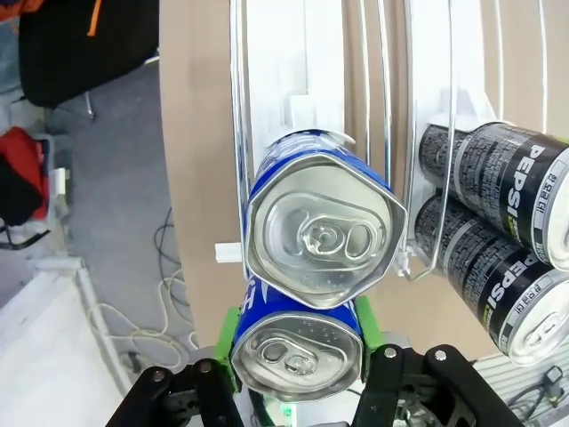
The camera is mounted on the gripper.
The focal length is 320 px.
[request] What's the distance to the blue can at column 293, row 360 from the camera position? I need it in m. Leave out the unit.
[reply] 0.113
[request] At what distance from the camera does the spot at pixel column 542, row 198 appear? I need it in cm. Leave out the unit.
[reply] 9.9
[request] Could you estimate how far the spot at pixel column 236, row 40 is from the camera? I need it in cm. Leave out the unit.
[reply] 19.9
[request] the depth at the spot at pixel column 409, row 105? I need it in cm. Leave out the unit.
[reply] 21.7
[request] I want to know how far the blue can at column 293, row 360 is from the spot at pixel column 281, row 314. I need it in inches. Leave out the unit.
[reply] 0.8
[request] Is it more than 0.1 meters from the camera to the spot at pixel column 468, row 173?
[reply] yes
